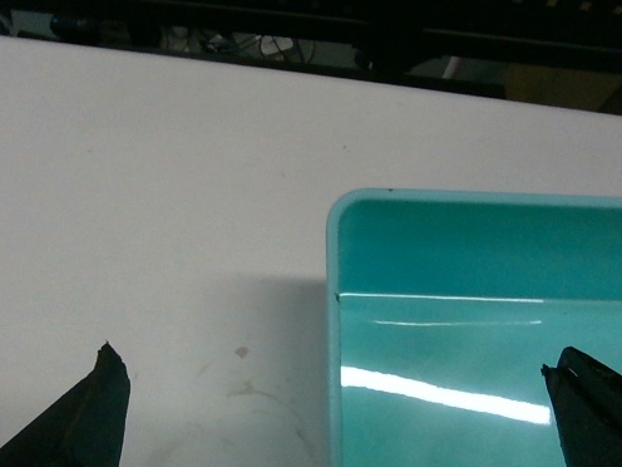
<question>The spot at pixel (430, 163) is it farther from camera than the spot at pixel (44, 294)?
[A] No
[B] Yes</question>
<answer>B</answer>
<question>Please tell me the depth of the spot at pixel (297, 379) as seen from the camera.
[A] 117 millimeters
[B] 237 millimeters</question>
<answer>B</answer>
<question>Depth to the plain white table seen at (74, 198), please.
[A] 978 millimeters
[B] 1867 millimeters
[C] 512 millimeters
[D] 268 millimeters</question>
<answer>D</answer>
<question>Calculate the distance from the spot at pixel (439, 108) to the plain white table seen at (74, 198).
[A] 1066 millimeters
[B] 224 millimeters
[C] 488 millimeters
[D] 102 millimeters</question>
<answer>B</answer>
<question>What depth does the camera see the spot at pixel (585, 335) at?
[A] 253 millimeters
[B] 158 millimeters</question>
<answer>A</answer>
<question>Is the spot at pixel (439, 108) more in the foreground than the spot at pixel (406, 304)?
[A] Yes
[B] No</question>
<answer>B</answer>
